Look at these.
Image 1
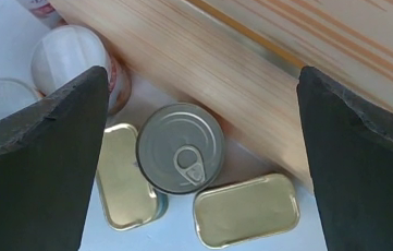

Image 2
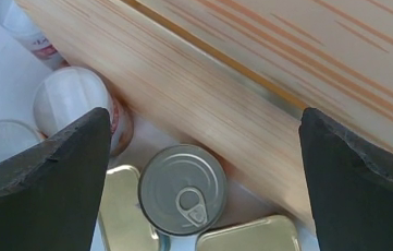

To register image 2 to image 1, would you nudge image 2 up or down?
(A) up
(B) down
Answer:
(A)
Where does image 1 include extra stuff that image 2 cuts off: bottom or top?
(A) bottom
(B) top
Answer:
(A)
